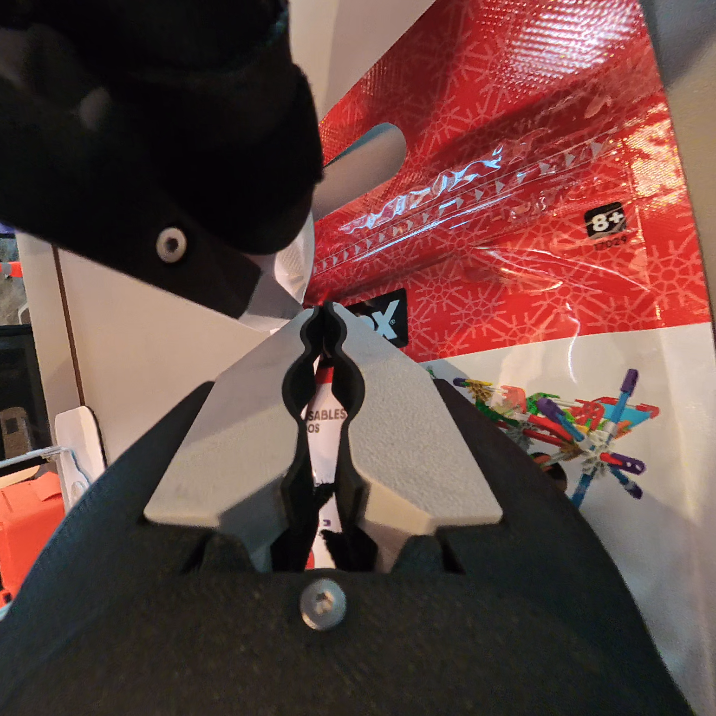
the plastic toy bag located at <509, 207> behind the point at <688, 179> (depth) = 2.1 centimeters
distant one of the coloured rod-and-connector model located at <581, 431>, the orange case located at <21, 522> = The orange case
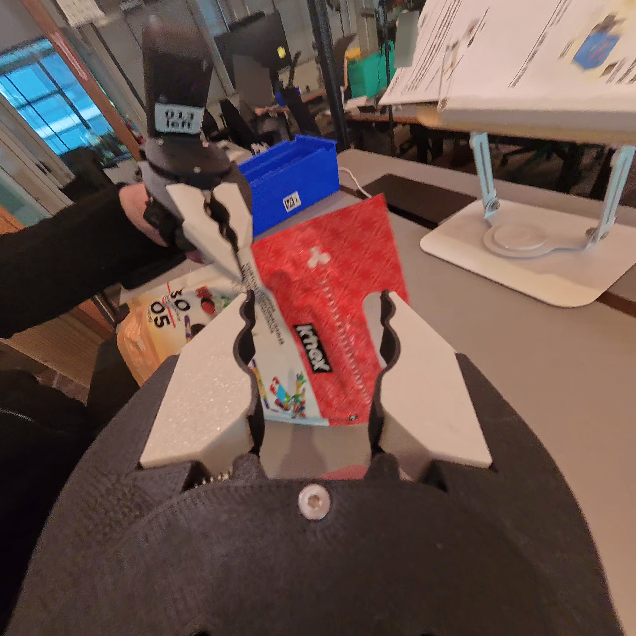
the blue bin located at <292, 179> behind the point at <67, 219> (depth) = 28.9 centimeters
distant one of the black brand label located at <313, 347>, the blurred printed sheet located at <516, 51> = The blurred printed sheet
